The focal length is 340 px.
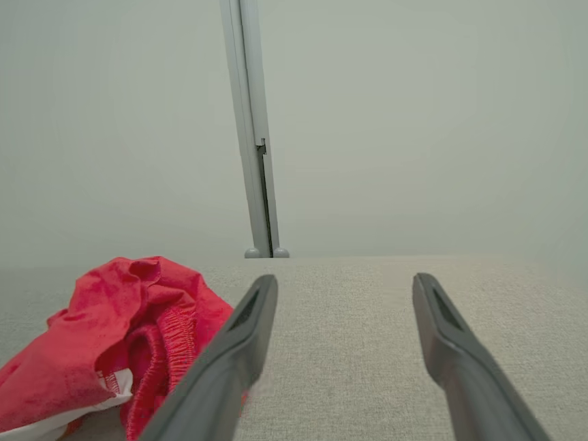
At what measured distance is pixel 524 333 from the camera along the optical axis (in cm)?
29.6

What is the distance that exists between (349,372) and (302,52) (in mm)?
650

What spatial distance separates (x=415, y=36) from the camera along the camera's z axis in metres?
0.682

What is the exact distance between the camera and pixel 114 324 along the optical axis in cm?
23.7

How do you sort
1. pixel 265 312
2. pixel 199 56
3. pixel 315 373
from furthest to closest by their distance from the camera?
pixel 199 56 → pixel 315 373 → pixel 265 312

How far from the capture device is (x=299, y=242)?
862mm

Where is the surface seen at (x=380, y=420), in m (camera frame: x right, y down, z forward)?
(0.061, 0.143, 0.222)

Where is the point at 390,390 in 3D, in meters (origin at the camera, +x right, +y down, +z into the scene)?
(0.074, 0.133, 0.245)

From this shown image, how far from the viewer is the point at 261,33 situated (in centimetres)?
71.8

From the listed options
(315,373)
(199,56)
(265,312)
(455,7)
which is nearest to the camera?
(265,312)

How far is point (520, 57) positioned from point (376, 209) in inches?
17.18

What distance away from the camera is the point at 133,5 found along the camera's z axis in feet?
2.399

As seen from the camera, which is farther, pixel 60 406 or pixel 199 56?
pixel 199 56

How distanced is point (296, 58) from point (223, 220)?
1.313 feet

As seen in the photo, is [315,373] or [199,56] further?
[199,56]

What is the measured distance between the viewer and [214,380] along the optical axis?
0.232 feet

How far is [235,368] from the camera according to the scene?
0.249 ft

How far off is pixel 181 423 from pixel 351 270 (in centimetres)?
40.6

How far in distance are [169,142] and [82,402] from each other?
68.8 centimetres

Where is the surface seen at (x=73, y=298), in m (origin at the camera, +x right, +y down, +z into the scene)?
(-0.162, 0.058, 0.262)

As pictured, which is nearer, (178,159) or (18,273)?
(18,273)

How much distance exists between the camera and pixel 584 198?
737 mm

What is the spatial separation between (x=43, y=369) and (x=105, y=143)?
0.729m
